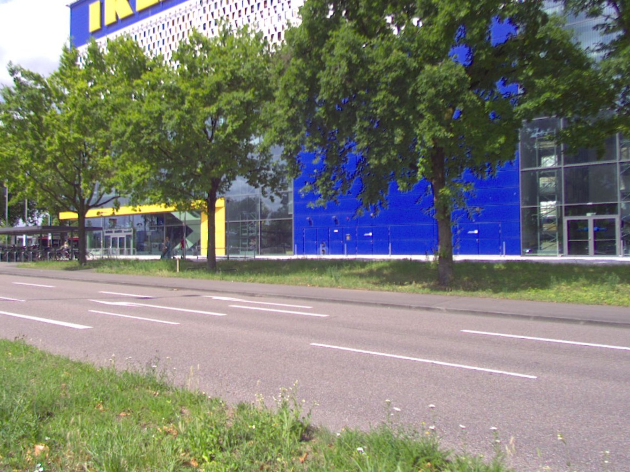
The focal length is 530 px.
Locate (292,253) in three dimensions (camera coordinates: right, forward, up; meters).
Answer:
(-1.86, 43.13, -1.37)

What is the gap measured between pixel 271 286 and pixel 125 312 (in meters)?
9.78

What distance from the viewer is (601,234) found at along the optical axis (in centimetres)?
3230

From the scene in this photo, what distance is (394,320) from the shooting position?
1227cm

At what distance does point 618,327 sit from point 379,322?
16.7 ft

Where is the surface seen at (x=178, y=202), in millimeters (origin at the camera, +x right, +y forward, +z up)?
(-6615, 25287, 1585)

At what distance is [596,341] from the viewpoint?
31.8ft

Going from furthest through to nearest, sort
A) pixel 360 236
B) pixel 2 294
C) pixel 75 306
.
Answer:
pixel 360 236 → pixel 2 294 → pixel 75 306

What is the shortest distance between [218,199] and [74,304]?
45.8 feet

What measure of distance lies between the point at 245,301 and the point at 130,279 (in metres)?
10.9

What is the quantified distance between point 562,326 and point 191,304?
8848 mm

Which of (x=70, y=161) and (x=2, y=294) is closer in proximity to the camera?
(x=2, y=294)

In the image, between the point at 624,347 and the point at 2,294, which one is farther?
the point at 2,294

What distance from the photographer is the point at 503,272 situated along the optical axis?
73.9ft

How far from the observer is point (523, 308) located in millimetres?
14583

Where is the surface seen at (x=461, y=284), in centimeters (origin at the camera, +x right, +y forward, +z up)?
(511, 1975, -166)

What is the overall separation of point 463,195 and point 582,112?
4.32m

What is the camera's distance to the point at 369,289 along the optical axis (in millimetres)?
19134

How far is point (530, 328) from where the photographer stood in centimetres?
1136

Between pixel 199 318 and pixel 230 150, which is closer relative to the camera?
pixel 199 318

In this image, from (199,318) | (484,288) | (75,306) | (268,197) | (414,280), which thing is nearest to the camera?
(199,318)

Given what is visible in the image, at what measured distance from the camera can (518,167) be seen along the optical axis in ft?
113

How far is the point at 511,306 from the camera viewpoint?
1490cm
